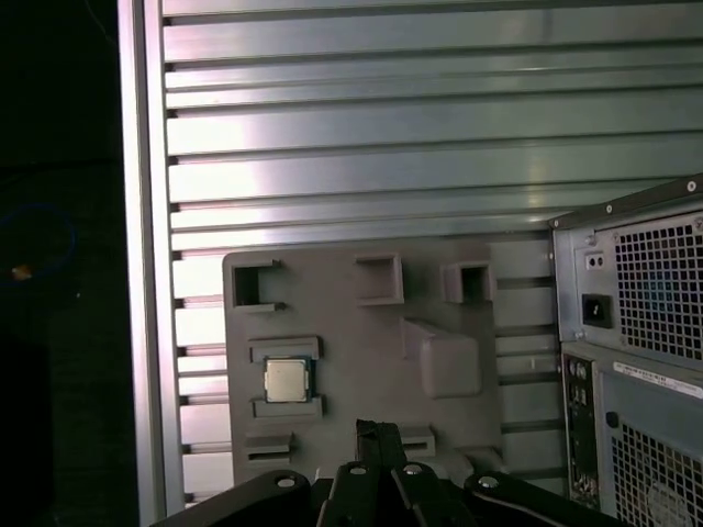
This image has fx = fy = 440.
Q: Can you measure pixel (575, 191) to pixel (575, 468) in cm?
A: Around 22.5 cm
Q: Along the camera's optical axis, how much farther is pixel (73, 188) than pixel (575, 468) in cm?
A: Around 85.6 cm
Q: How far would I have to move to get from pixel (586, 134) to pixel (626, 230) in a straight line in cm?
A: Around 12.4 cm
Q: quick q: pixel (586, 134) under 30 cm from the cam? Write 1 for yes and 0 for no.
A: 0
Q: Between pixel (272, 499) and pixel (66, 388), how far is it in cm?
A: Around 135.4 cm
Q: Pixel (575, 191) is less than 20 cm from camera, true? Write 1 for yes and 0 for no.
A: 0
Q: Estimate depth: pixel (626, 230). Report lengths in cm.
A: Around 28.5 cm
